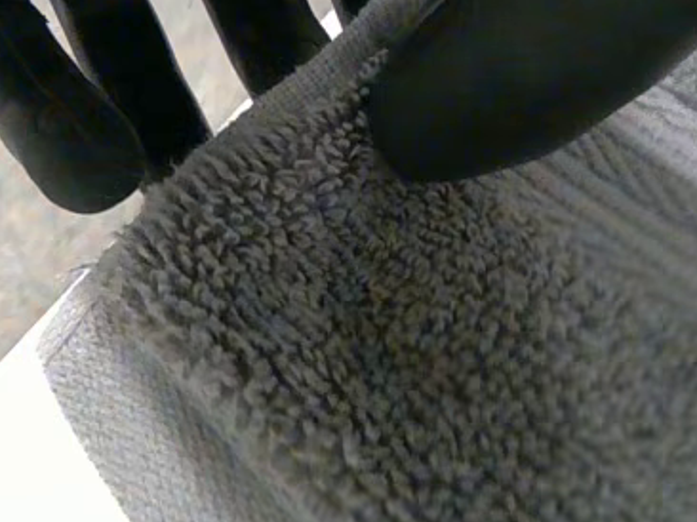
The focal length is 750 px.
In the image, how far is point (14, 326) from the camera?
1.847 ft

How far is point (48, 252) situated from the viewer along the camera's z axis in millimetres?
565

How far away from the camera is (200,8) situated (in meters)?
0.582

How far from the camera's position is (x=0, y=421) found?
0.480 meters

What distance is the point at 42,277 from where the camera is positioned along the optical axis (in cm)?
56.6
